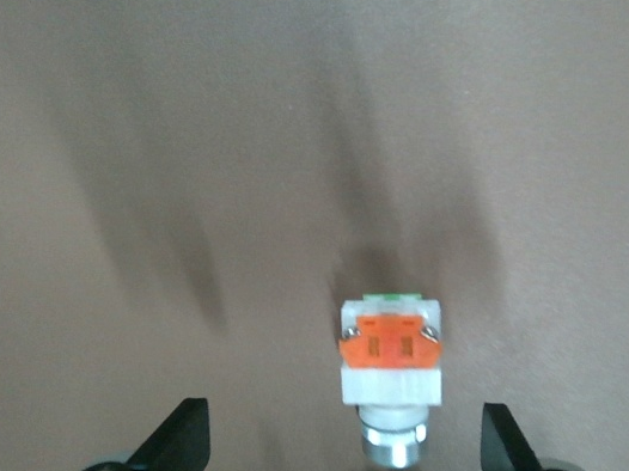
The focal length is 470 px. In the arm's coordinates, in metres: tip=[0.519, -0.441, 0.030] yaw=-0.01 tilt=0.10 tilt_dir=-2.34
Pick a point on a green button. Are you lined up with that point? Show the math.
Green button: pixel (392, 365)
Going straight down, the gripper lands at: (350, 413)
Error right in the picture ≈ 0.016 m
Error up in the picture ≈ 0.022 m
Picture right, in the arm's axes = (cos(yaw), sin(yaw)) = (cos(-0.01), sin(-0.01)) = (1.000, -0.010)
Picture up, in the arm's axes = (-sin(yaw), cos(yaw)) = (0.010, 1.000)
Move = error right * picture right + error up * picture up = 0.016 * (1.000, -0.010) + 0.022 * (0.010, 1.000) = (0.016, 0.022) m
Goal = tip + move = (0.519, -0.441) + (0.016, 0.022) = (0.535, -0.419) m
Length of the move = sqrt(0.016^2 + 0.022^2) = 0.027 m
Lined up (within 0.02 m)? 0.027 >= 0.02, so no
